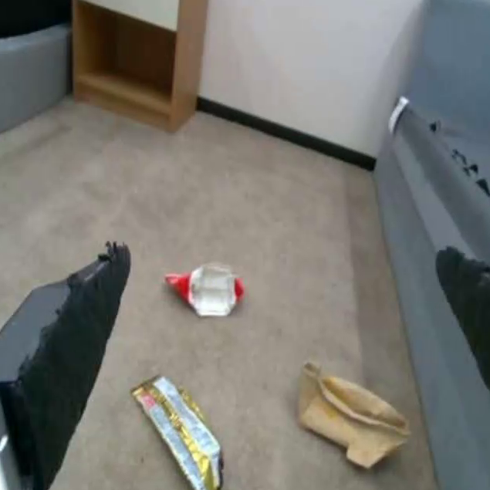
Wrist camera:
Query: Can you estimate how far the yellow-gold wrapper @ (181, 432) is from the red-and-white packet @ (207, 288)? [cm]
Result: Around 26.2 cm.
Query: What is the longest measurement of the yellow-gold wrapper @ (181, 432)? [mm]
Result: About 181 mm.
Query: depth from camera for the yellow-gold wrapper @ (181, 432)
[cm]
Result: Estimated at 54.2 cm.
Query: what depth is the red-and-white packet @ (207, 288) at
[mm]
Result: Roughly 760 mm from the viewpoint.
